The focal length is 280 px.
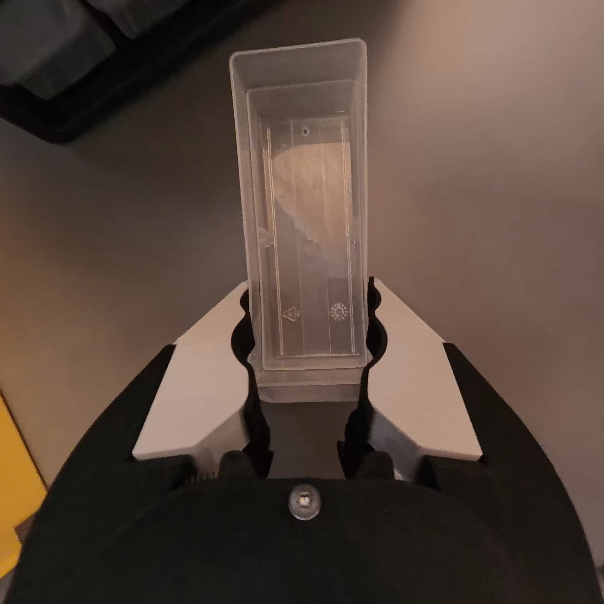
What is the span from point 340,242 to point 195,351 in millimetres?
97

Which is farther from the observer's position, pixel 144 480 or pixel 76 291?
pixel 76 291

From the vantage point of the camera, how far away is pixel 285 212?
158mm

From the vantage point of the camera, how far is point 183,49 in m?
0.165

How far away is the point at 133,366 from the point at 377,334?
0.544ft

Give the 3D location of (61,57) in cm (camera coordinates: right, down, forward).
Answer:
(-12.3, -12.6, 15.3)

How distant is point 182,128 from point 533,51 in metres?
0.207

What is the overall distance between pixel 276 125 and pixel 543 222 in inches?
6.20

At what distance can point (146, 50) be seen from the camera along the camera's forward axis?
164 mm

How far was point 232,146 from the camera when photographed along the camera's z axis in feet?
0.580

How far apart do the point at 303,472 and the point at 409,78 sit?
9.55 inches

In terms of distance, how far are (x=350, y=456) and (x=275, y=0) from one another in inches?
10.76

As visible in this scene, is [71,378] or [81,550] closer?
[81,550]

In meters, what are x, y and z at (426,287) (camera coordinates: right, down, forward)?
(0.074, -0.008, 0.161)

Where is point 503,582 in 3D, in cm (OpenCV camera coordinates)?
(3.0, 4.1, 3.9)

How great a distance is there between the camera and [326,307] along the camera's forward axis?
6.05 inches

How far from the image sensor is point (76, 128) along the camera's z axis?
6.95 inches

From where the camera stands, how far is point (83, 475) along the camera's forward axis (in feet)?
0.195

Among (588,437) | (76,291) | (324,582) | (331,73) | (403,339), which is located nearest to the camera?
(324,582)

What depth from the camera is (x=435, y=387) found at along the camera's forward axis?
0.074 metres

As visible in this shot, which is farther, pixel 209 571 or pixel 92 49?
pixel 92 49

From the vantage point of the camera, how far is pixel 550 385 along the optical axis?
0.495 feet

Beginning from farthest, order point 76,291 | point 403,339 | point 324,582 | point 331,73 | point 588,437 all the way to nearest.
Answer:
point 76,291 → point 588,437 → point 331,73 → point 403,339 → point 324,582
